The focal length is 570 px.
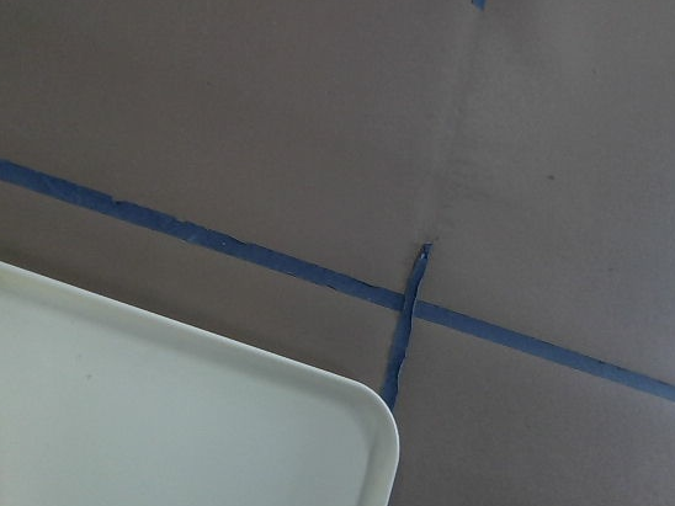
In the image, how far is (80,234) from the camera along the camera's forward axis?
0.270 meters

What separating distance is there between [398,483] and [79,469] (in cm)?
15.9

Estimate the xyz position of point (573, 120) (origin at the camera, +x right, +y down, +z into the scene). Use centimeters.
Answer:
(15.8, -8.9, 39.0)

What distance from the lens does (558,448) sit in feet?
1.125

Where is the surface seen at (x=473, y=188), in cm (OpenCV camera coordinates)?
(8.3, -3.9, 35.3)

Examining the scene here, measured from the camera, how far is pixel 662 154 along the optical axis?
0.414m

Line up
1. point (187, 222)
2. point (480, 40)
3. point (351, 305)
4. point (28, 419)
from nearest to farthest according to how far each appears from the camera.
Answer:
point (28, 419) < point (187, 222) < point (351, 305) < point (480, 40)

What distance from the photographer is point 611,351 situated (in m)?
0.369

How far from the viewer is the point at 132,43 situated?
0.295 metres

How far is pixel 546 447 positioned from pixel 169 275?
23.7cm

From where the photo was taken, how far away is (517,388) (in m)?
0.340

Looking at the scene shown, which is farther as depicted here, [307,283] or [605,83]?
[605,83]

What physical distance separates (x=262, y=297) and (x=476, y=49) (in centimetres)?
21.4

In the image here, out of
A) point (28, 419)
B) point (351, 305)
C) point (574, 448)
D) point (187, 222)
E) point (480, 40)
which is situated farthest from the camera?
point (480, 40)

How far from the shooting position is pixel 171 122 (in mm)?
295

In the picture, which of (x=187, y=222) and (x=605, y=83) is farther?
(x=605, y=83)

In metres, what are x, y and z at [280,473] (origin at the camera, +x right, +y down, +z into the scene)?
(-0.028, 0.108, 0.281)

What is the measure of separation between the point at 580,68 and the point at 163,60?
0.280 metres

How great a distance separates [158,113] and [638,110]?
33.0cm

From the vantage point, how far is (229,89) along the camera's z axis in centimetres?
30.9

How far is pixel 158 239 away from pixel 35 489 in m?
0.124

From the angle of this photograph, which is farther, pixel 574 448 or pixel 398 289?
pixel 574 448

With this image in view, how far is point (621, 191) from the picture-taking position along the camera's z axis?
39.4 cm
